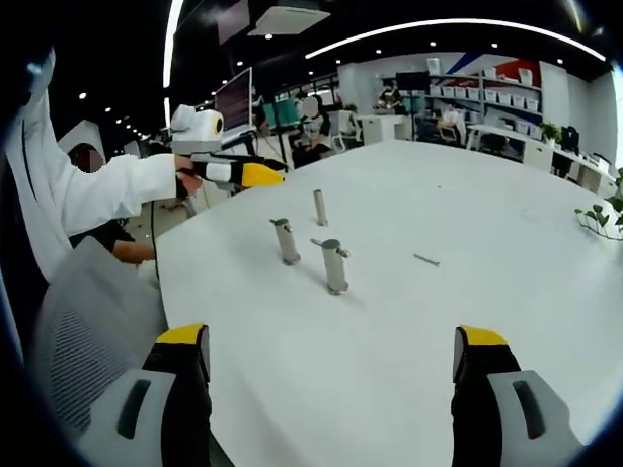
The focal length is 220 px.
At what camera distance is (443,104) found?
3648 millimetres

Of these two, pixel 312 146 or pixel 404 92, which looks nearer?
pixel 312 146

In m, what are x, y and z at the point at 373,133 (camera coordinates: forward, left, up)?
(3.086, -0.977, 1.614)

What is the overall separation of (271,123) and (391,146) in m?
1.36

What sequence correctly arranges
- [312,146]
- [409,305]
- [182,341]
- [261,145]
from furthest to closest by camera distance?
1. [312,146]
2. [261,145]
3. [409,305]
4. [182,341]

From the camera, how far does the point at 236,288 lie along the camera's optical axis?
279 millimetres

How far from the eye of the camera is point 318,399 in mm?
140

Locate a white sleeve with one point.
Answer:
(105, 195)

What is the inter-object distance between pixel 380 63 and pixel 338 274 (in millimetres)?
6300

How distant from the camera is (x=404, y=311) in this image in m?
0.20

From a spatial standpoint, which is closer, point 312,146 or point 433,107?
point 312,146

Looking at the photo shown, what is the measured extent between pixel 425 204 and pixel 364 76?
20.147 ft

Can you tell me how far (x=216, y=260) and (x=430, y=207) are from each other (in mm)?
408

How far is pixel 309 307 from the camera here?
232mm

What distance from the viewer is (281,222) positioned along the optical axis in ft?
0.91

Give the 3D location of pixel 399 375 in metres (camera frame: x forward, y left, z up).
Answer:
(0.143, -0.074, -0.122)

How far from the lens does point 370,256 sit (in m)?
0.29

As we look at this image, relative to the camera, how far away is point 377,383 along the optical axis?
14.3 centimetres
